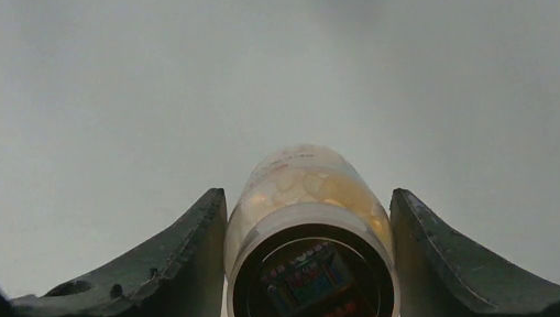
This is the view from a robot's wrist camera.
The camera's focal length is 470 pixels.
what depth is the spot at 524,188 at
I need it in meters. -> Approx. 0.273 meters
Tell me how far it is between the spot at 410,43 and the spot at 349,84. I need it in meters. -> Approx. 0.047 meters
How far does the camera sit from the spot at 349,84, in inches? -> Approx. 12.2 inches
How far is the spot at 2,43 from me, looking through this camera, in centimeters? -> Approx. 41.3 centimeters
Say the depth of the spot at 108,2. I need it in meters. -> Approx. 0.374 meters
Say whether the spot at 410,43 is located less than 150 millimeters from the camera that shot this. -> Nope
